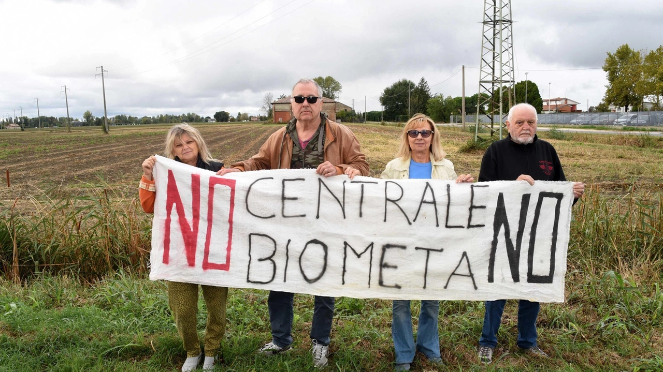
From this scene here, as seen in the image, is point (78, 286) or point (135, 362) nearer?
point (135, 362)

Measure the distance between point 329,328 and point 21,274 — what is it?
3.73 metres

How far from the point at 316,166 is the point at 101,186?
3.66 metres

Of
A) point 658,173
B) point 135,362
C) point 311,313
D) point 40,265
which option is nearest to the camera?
point 135,362

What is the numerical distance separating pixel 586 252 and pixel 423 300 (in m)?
2.52

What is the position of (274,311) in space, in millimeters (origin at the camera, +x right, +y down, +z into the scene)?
(-437, 958, 3471)

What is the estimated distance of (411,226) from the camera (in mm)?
3291

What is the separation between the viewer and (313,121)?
3328mm

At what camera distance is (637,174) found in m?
13.2

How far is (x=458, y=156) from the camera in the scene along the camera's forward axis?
21125 millimetres

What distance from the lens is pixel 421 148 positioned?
10.6 ft

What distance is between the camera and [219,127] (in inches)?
3049

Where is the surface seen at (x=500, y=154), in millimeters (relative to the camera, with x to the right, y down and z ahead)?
(1250, -230, 3367)

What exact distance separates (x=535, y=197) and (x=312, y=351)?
198 centimetres

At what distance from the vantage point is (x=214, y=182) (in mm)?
3324

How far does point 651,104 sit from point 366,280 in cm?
7218

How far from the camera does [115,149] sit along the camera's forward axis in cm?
2900

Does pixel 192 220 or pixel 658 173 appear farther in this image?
pixel 658 173

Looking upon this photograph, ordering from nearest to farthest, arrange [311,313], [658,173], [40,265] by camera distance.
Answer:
[311,313]
[40,265]
[658,173]

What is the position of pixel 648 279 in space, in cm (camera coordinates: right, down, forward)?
(304, 89, 435)

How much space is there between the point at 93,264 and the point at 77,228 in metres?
0.43

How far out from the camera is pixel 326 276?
3.31m

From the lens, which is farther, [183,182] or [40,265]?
[40,265]
